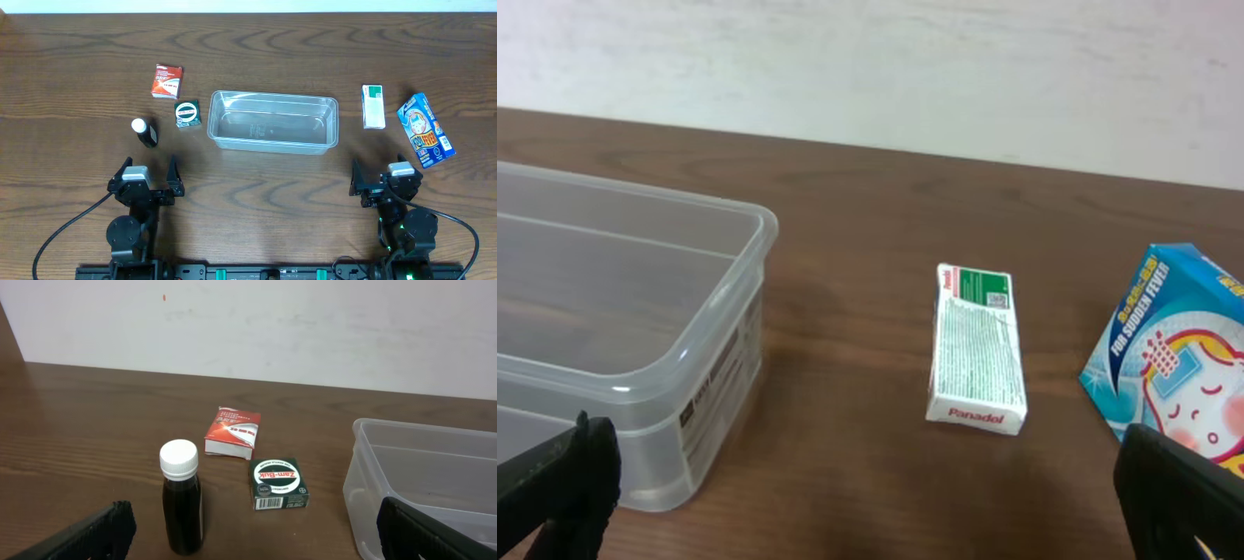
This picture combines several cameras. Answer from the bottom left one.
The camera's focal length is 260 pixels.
(1) Is it the case that the bottle at [183, 495] is closer to the camera than pixel [313, 472]? (yes/no)
Solution: yes
(2) the depth at pixel [351, 390] in mm? Digits only.
Solution: 607
(3) How much distance separates the camera from pixel [160, 517] in mm? Digits only.
Solution: 279
(4) Camera distance of pixel [224, 425] in mm? Digits only.
Solution: 380
(5) What is the true 3D distance from pixel [26, 523] to the bottle at [183, 495] in mm? Digits only.
Solution: 187
(6) How far is pixel [165, 348] from me, looking through this camera in mm? Digits only.
Solution: 592
